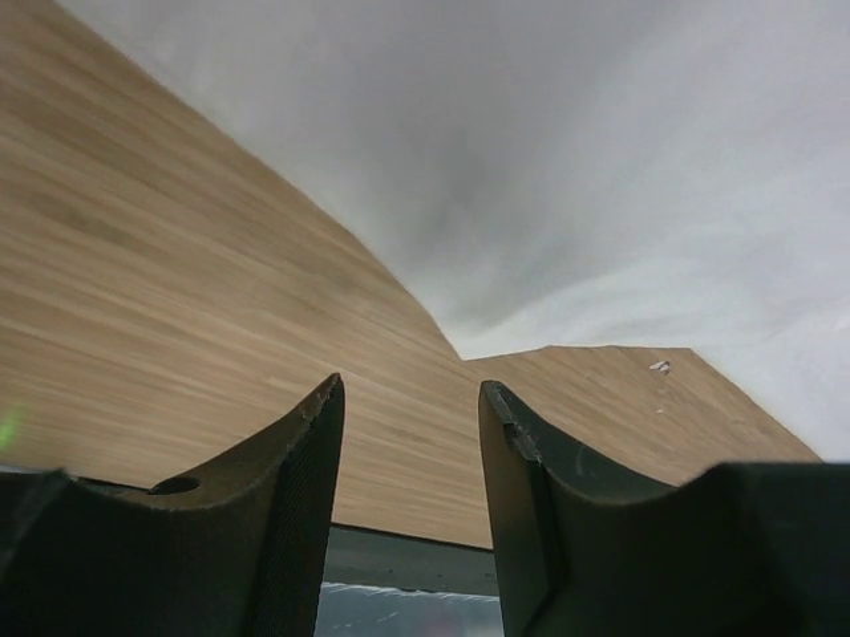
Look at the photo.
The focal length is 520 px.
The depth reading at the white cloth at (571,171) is 12 cm.
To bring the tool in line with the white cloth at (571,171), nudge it right.
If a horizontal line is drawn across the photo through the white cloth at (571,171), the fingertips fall below it.
